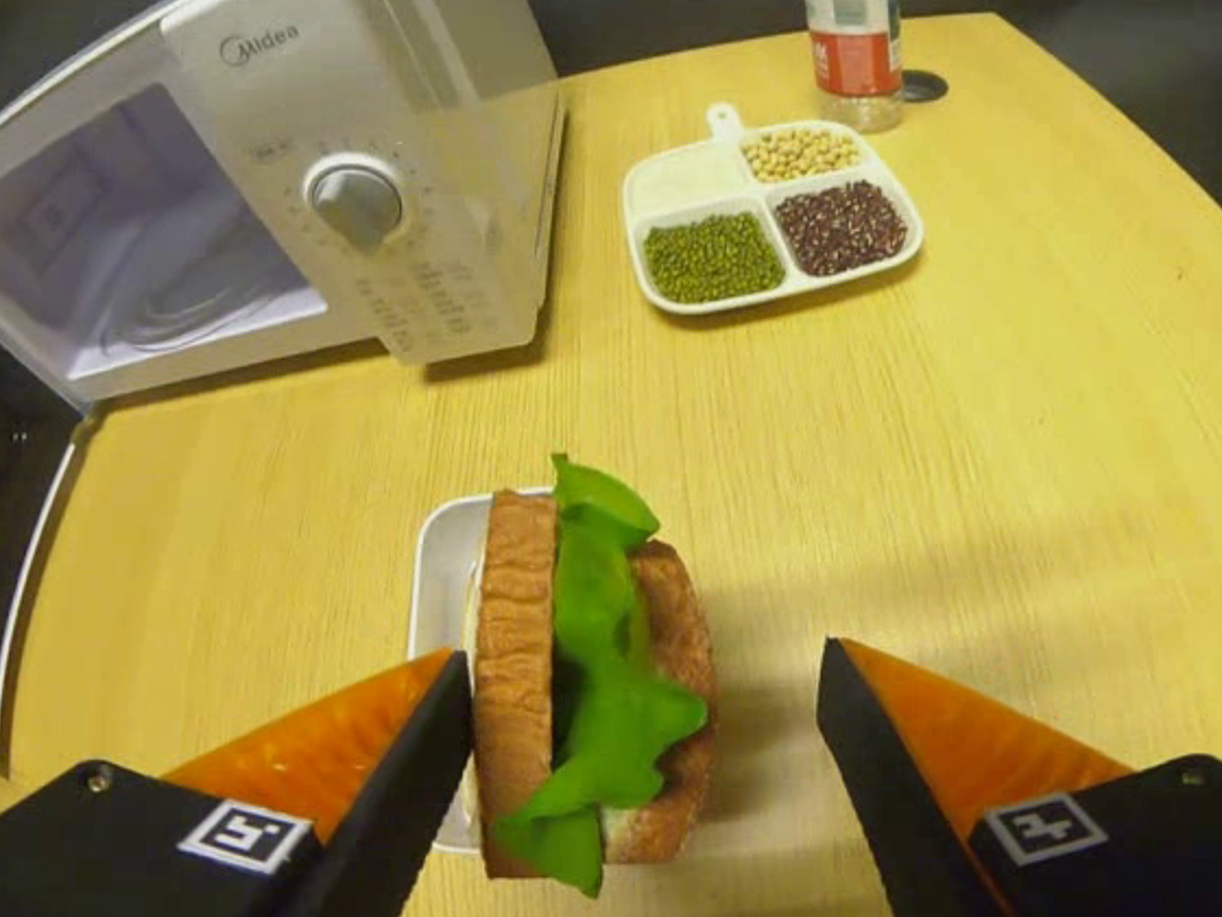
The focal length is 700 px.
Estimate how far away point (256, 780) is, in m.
0.083
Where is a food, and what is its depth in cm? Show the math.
Location: (708, 260)
Endpoints: (646, 272), (772, 247)
Size in pixels = √((772 − 646)² + (272 − 247)²) = 128 px
Physical size ≈ 7.2 cm
Distance = focal length × physical size / size in pixels = 700 × 7.2 / 128 = 39.4 cm
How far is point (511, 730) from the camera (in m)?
0.122
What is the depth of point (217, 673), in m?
0.283
